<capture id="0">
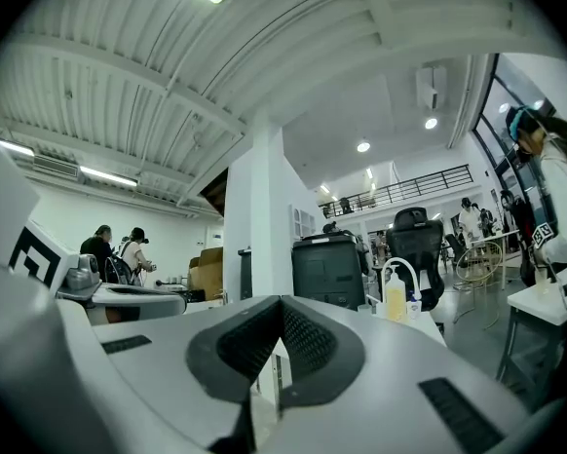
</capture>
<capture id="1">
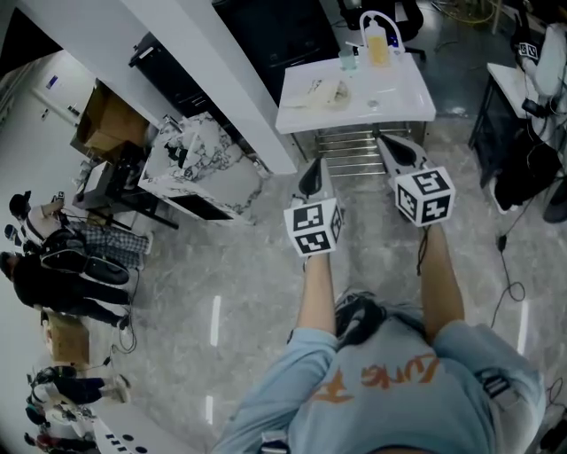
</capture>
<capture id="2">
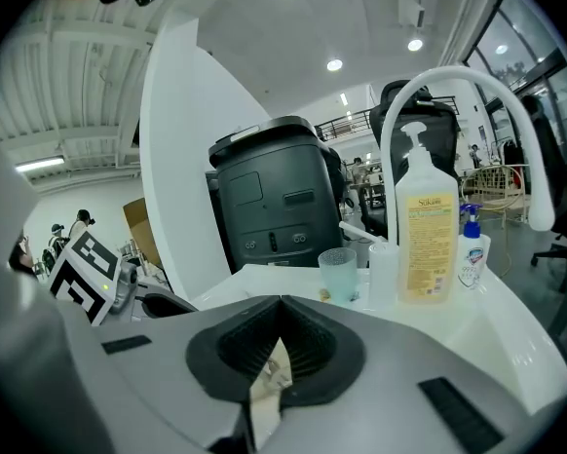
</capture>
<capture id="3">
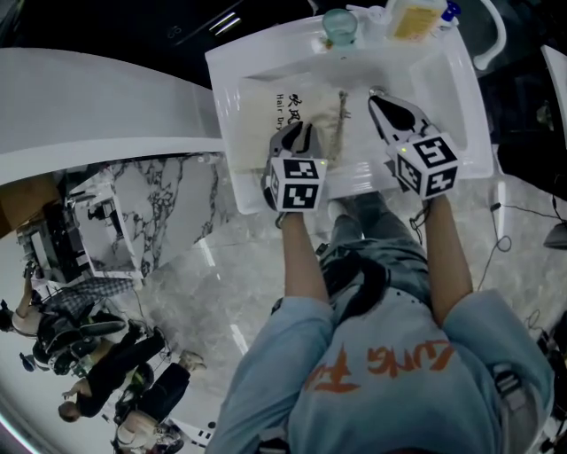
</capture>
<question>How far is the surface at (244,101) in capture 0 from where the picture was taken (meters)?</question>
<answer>1.39 m.</answer>
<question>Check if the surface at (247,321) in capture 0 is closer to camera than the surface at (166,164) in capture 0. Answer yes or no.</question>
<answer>Yes.</answer>
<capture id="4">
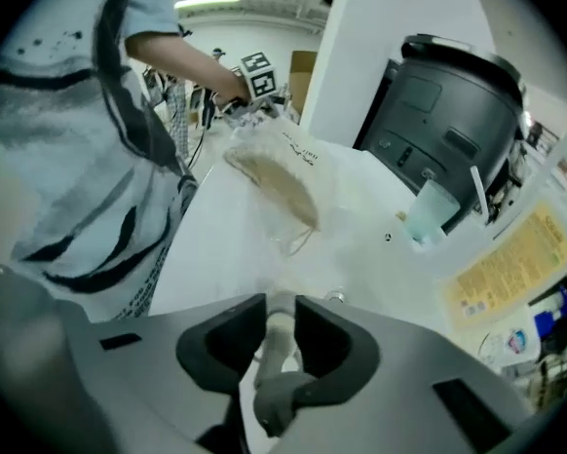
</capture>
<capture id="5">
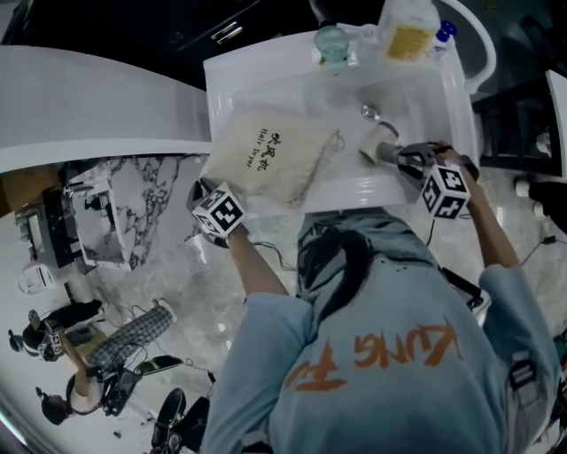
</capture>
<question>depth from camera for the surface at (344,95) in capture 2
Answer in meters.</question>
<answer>3.88 m.</answer>
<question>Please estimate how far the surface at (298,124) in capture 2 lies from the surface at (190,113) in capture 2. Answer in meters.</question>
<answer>0.53 m.</answer>
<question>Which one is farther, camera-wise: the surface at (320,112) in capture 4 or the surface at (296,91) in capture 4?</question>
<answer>The surface at (296,91) in capture 4.</answer>
